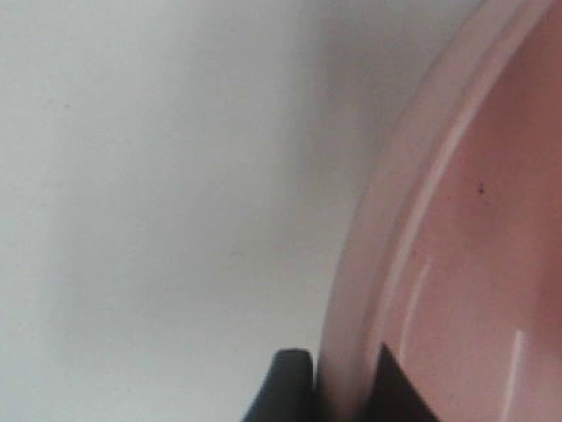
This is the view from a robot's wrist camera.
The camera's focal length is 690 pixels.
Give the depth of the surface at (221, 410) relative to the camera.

21 centimeters

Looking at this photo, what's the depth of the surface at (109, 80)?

18 centimeters

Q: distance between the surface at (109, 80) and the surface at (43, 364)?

8 centimeters

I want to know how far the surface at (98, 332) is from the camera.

19 centimeters

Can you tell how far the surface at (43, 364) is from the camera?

19 centimeters

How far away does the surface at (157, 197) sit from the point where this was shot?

19 centimeters

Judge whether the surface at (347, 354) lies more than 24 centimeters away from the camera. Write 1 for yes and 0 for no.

0

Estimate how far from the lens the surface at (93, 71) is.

18 centimeters

